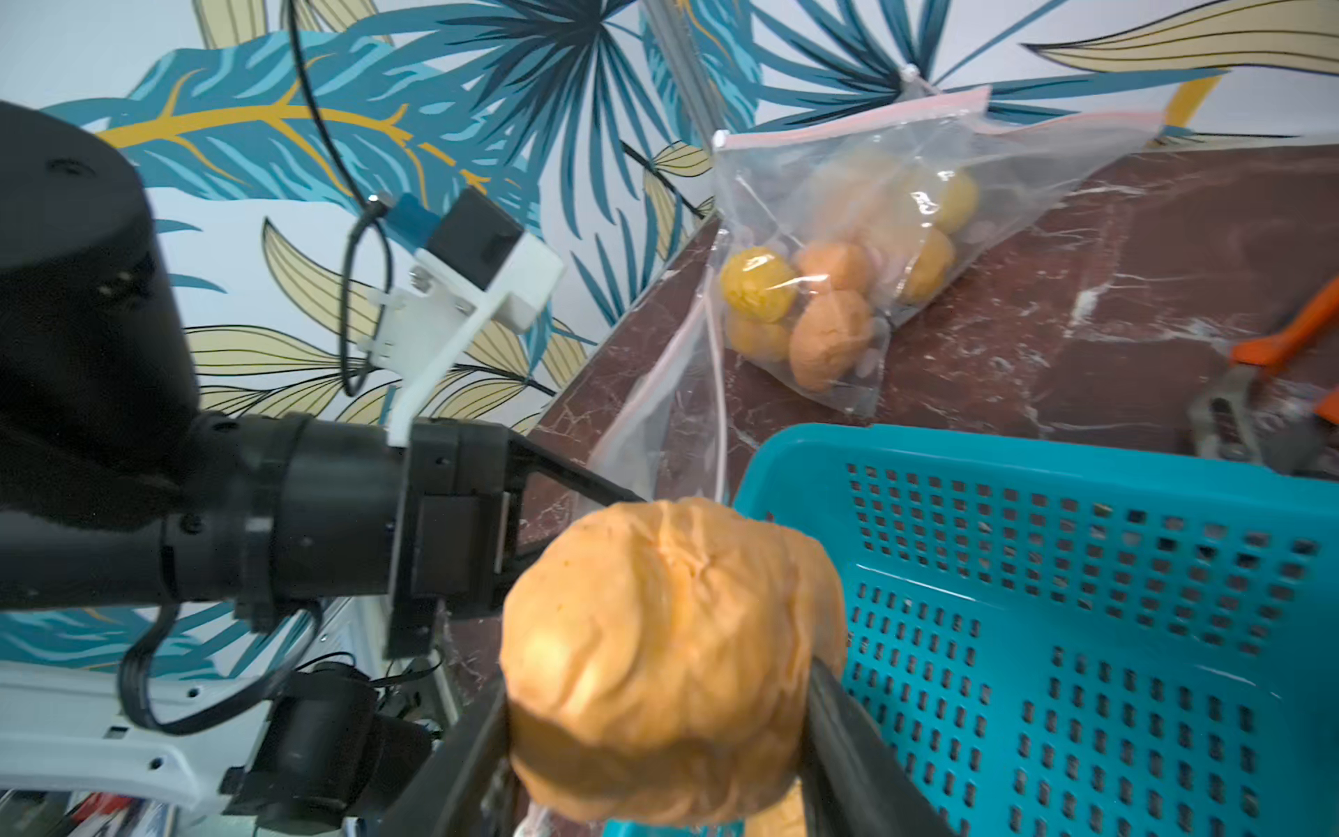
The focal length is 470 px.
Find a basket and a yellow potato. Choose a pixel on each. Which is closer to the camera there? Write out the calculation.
Basket: at (1090, 675), depth ≈ 23.6 cm
Yellow potato: at (755, 274), depth ≈ 39.0 cm
Comparison: 23.6 < 39.0
Closer to the camera: basket
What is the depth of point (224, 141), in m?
0.436
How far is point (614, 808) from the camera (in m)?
0.074
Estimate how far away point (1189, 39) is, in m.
0.356
